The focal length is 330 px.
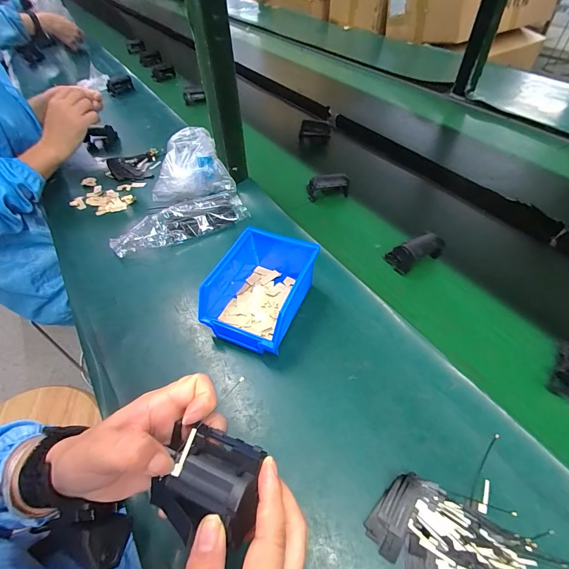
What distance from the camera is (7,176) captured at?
55.5cm

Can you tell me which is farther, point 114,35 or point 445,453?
point 114,35

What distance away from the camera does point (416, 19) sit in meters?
1.309

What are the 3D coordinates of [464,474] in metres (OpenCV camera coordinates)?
(0.170, 0.179, 0.312)

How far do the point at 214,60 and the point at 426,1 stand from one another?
4.029ft

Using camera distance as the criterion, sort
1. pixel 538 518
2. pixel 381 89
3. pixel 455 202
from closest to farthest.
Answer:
1. pixel 538 518
2. pixel 455 202
3. pixel 381 89

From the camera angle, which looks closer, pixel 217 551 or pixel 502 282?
pixel 217 551

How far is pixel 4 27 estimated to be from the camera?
1.075 meters

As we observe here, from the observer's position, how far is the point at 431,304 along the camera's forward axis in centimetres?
45.8

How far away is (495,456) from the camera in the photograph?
12.55 inches

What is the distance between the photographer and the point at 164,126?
854 mm

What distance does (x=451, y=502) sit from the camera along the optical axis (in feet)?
0.970

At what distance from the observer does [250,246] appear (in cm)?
45.9

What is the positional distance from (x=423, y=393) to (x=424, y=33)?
1529 millimetres

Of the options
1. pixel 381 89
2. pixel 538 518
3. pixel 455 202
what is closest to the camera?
pixel 538 518

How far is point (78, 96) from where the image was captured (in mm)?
605

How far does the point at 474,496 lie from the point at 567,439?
0.412 feet

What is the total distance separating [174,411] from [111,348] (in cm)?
24.5

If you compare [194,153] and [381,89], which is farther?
[381,89]

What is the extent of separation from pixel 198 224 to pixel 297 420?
351mm

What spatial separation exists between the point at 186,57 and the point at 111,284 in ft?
4.666

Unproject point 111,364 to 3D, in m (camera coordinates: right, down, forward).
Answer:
(-0.214, 0.099, 0.409)

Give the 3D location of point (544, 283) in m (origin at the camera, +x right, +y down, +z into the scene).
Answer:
(0.402, -0.001, 0.512)
